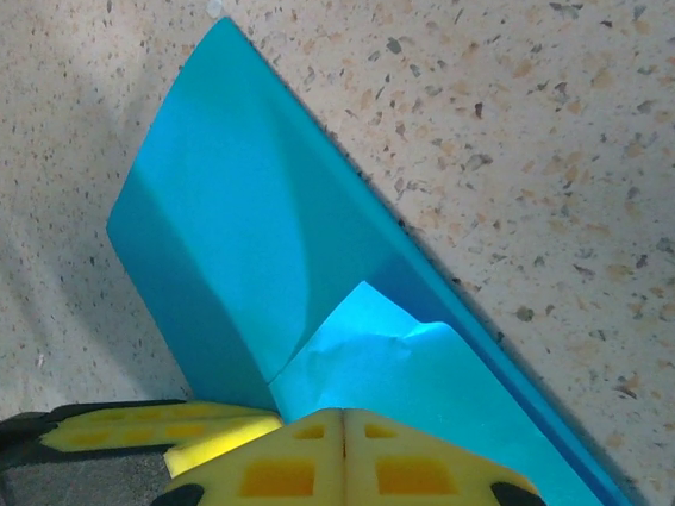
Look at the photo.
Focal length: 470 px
Question: Looking at this photo, would you say pixel [639, 286] is nearer to the camera than the paper @ [243, 220]?
Answer: Yes.

Question: depth of pixel [16, 256]
I need it in mm. Tell me briefly.
Answer: Somewhere near 241 mm.

Question: Measure pixel [293, 236] to the paper @ [243, 220], straight line. I need it in mm. Tell me briefly.
Answer: About 21 mm apart.

Question: what is distance of pixel [269, 278] to the camera
I need it in mm. Tell me briefly.
Answer: Maybe 145 mm.

